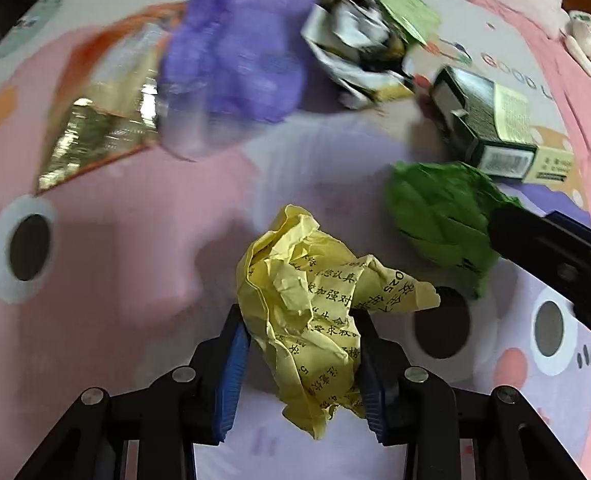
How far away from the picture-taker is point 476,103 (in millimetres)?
145

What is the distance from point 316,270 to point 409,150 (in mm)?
100

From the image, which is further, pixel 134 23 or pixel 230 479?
pixel 134 23

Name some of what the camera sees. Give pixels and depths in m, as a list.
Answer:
- crumpled yellow paper [310,313]: 0.089 m

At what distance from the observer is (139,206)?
0.441 ft

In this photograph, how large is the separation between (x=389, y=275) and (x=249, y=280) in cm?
4.7

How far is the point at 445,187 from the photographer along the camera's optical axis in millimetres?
120

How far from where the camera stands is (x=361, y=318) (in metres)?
0.103

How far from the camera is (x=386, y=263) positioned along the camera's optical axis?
141 mm

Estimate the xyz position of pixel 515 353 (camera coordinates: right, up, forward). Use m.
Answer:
(0.121, -0.063, 0.135)

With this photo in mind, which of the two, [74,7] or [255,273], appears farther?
[74,7]

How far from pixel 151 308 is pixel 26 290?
0.244 feet

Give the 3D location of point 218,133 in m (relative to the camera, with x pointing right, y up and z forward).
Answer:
(-0.039, 0.054, 0.150)

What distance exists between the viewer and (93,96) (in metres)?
0.149

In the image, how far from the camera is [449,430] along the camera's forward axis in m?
0.052

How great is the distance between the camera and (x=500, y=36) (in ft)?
0.776

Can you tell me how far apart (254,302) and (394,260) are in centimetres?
7.5

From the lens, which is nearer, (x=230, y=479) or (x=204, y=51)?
(x=230, y=479)
